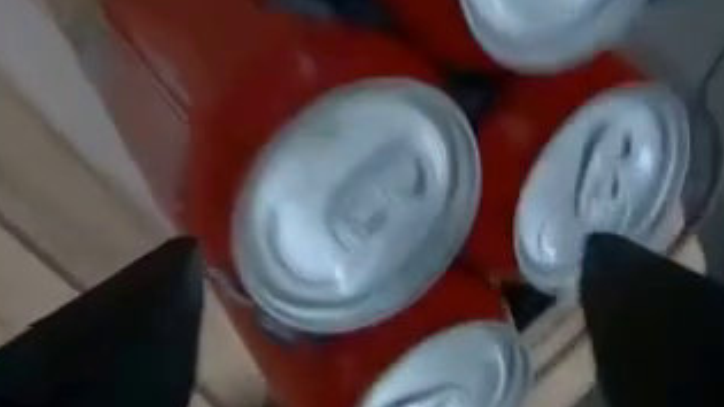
How far into the scene is the spot at (463, 132), counting from the camera in inches? Answer in JSON.
Answer: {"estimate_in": 5.9}
camera to the spot at (426, 111) distance pls
Give it in inches. Answer in JSON.
Answer: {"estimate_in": 5.6}
What is the distance between the spot at (265, 214) and the spot at (19, 302), measured point to point in inches? Answer in JSON.
Answer: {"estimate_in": 6.5}
How far is the spot at (251, 164) from where the picture was taken in inches? Answer in JSON.
Answer: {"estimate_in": 5.1}
Taking the spot at (265, 214) as the closer one, how much farther is the spot at (33, 148) in inches? Answer in JSON.
Answer: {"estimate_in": 3.9}
What depth does the camera see the spot at (164, 235) at in inches? Answer in JSON.
Answer: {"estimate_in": 10.7}
